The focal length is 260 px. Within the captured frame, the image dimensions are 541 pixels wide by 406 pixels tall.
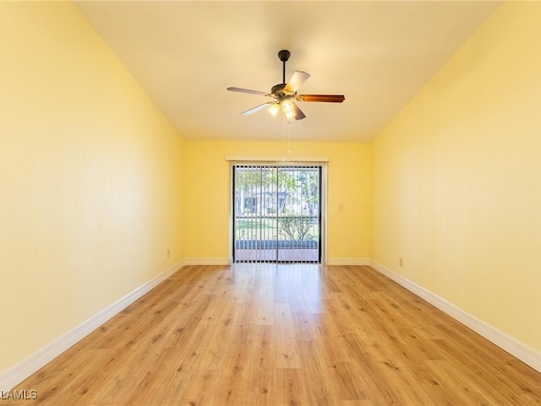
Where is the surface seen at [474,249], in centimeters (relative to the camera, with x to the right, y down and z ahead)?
(186, 42, 232)

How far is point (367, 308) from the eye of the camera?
2799 millimetres

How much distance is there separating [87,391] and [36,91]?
76.7 inches

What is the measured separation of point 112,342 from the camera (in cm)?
212

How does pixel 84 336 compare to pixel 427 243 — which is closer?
pixel 84 336

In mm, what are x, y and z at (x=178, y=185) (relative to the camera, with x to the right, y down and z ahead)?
(-1627, -313, 4644)

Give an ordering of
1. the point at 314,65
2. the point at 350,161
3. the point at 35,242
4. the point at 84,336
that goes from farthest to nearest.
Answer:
the point at 350,161
the point at 314,65
the point at 84,336
the point at 35,242

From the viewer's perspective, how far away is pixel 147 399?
4.86 feet

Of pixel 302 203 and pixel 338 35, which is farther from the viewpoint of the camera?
pixel 302 203

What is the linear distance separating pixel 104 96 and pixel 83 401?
2454mm

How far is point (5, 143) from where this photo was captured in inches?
62.3

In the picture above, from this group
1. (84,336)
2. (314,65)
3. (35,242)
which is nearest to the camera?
(35,242)

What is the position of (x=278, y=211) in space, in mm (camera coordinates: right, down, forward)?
(166, 161, 5193)

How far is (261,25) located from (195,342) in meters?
2.77

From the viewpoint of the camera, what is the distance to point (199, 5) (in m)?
2.18

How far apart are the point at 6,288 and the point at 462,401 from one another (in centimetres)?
273

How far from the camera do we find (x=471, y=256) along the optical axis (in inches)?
92.7

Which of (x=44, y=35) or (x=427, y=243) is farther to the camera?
(x=427, y=243)

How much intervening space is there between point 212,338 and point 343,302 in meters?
1.55

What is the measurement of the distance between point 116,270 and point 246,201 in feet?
9.08

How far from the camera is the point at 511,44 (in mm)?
1939

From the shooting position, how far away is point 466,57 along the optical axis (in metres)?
2.42

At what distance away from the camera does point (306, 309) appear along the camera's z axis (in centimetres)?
279
